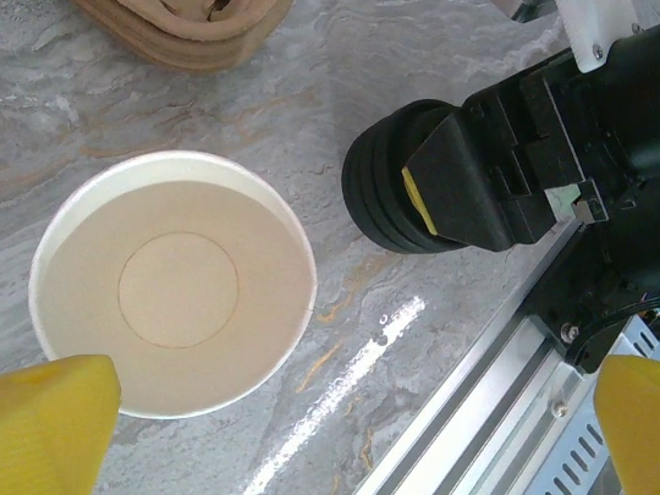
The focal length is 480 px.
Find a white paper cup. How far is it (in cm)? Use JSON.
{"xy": [174, 268], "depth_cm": 25.9}
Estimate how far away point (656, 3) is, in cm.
45.1
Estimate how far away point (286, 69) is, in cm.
30.5
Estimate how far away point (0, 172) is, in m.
0.240
